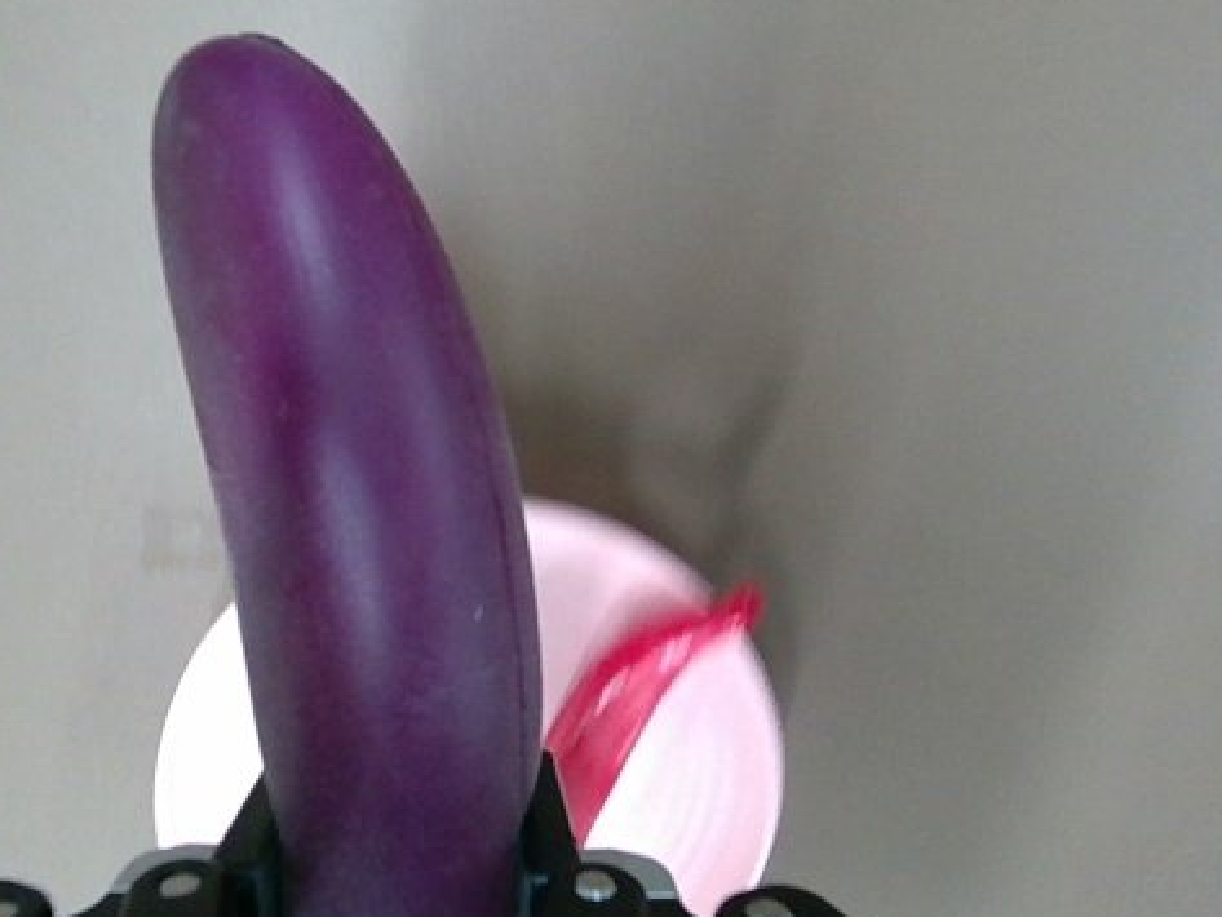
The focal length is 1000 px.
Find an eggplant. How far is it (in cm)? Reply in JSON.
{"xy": [347, 409], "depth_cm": 10.4}
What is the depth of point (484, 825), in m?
0.12
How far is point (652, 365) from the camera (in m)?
0.31
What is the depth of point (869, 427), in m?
0.32
